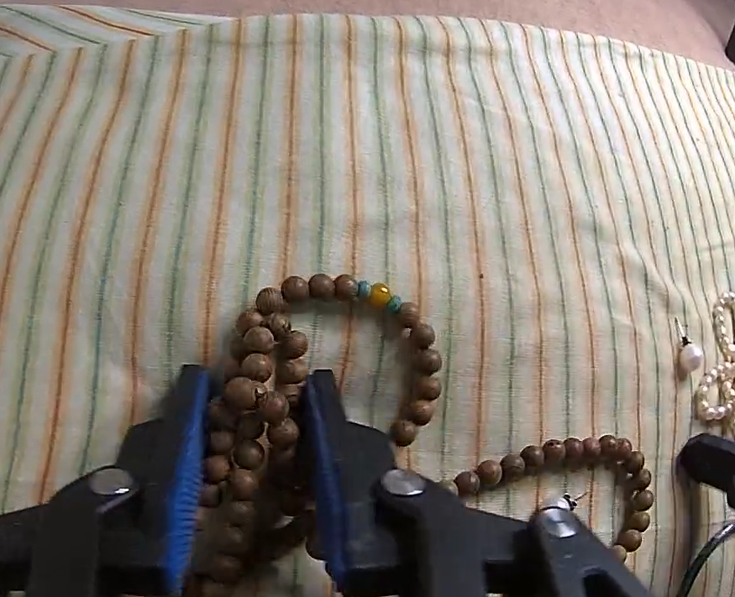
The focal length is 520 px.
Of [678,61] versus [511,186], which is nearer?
[511,186]

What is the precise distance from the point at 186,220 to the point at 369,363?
60 millimetres

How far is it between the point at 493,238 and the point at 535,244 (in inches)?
0.57

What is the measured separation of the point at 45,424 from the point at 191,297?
0.05m

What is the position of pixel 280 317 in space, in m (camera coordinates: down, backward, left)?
(0.005, -0.121, 0.020)

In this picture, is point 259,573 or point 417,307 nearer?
point 259,573

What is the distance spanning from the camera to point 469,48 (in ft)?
0.57

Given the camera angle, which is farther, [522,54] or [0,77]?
[522,54]

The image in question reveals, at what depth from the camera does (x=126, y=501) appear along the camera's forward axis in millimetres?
70

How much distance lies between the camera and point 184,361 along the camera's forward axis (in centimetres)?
11.7

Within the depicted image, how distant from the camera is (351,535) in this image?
7.3 cm

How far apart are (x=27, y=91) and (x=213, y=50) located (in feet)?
0.21

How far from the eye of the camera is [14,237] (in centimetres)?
11.4

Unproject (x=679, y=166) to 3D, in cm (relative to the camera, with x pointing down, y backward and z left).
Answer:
(-4.9, -18.1, -13.3)

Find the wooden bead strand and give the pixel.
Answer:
(420, 344)

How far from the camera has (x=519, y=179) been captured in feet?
0.52

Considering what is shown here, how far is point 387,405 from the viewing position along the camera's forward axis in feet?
0.41

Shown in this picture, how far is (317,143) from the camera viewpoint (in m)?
0.14
